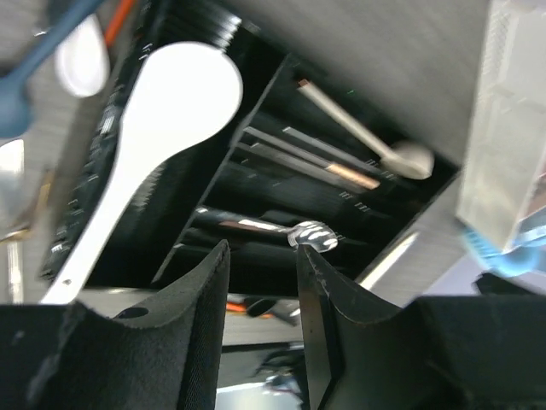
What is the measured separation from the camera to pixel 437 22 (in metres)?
0.279

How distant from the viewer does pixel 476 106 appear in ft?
1.200

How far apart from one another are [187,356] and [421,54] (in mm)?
319

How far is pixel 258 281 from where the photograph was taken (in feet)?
1.240

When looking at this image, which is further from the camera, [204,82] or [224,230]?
[224,230]

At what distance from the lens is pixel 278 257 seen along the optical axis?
0.381 metres

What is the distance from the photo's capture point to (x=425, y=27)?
0.277 m

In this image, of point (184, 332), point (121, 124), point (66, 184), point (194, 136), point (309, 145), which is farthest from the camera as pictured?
point (309, 145)

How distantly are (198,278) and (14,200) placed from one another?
0.691 feet

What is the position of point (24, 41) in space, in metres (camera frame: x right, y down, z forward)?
(-0.136, -0.090, 0.181)

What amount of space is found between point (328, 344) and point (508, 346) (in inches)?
1.69

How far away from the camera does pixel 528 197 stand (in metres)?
0.368

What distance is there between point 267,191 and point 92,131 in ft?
0.498

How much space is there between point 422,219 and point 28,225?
1.534ft

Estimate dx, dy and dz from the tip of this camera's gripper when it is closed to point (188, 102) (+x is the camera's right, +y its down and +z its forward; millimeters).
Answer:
(-47, -80, 50)

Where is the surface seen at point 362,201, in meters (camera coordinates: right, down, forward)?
(0.101, -0.007, 0.382)

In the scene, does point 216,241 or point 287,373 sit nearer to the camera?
point 216,241

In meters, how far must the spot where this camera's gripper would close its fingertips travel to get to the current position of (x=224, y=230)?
0.181

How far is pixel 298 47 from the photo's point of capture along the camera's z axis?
0.245 meters

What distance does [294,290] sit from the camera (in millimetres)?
404

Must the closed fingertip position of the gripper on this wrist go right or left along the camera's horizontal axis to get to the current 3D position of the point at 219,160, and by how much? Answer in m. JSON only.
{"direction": "left", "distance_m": 0.033}

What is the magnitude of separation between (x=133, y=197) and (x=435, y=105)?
305 millimetres

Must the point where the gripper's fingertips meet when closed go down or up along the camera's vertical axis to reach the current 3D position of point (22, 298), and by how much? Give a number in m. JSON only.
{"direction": "down", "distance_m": 0.061}

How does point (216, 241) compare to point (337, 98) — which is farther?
point (216, 241)

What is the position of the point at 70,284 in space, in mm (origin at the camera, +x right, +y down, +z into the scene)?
(-140, 54, 228)

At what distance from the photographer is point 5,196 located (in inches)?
9.04

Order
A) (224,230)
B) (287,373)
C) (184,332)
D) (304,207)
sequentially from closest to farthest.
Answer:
(184,332) < (224,230) < (304,207) < (287,373)
